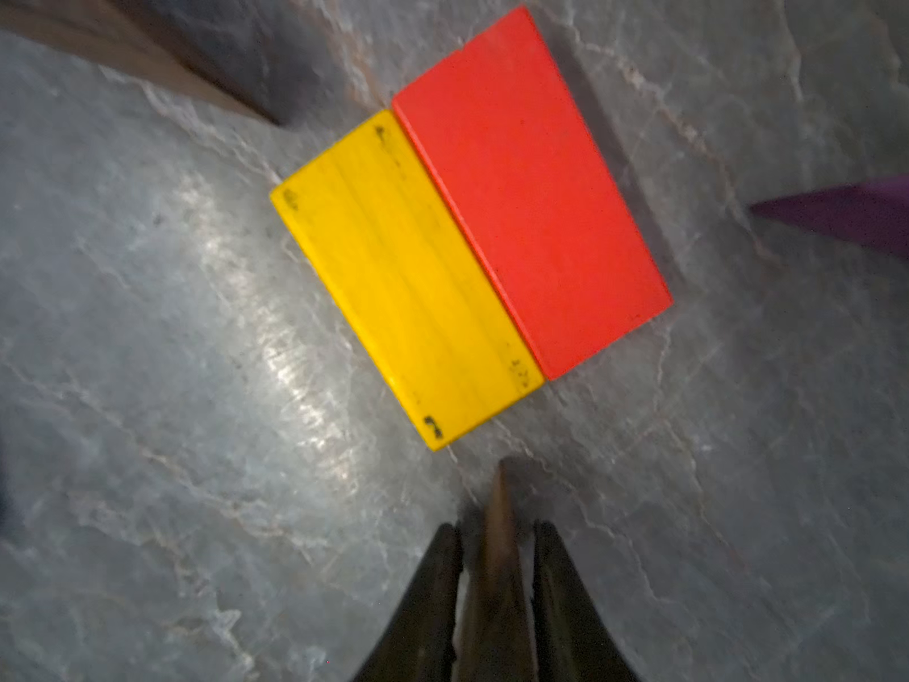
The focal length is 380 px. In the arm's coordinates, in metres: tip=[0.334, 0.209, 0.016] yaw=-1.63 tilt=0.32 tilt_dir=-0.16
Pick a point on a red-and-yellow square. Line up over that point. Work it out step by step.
Red-and-yellow square: pixel (468, 236)
Spot straight below the gripper: (490, 548)
Offset right in the picture ≈ -0.006 m
Offset up in the picture ≈ 0.071 m
Picture right, in the arm's axes = (cos(yaw), sin(yaw)) = (cos(-1.63), sin(-1.63)) = (-0.059, -0.998)
Picture up, in the arm's axes = (-sin(yaw), cos(yaw)) = (0.998, -0.059)
Move = offset right * picture right + offset up * picture up = -0.006 * (-0.059, -0.998) + 0.071 * (0.998, -0.059) = (0.071, 0.002) m
Target = tip + move = (0.334, 0.209) + (0.071, 0.002) = (0.405, 0.211) m
Length of the move = sqrt(0.071^2 + 0.002^2) = 0.071 m
Lined up before moving (within 0.02 m)? 0.071 >= 0.02, so no
